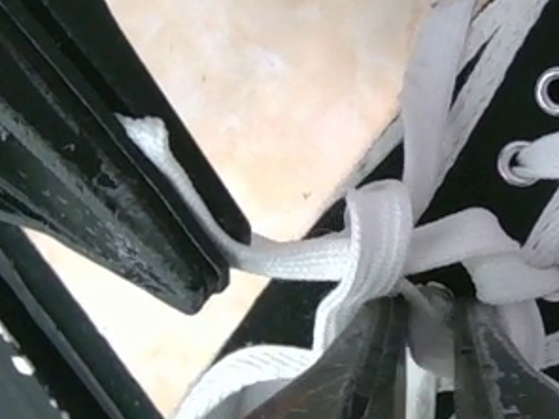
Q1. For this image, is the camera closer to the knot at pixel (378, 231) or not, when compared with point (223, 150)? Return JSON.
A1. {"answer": true}

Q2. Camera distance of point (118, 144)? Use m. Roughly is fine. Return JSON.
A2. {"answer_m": 0.11}

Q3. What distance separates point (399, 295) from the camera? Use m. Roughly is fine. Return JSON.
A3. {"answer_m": 0.14}

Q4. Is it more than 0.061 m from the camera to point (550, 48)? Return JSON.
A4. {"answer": true}

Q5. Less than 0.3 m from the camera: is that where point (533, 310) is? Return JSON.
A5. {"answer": true}

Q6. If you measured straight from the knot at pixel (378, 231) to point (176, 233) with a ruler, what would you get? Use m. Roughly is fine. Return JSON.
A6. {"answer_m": 0.03}

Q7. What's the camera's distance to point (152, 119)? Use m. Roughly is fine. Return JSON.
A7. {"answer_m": 0.12}

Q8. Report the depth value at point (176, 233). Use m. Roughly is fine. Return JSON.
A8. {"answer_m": 0.12}

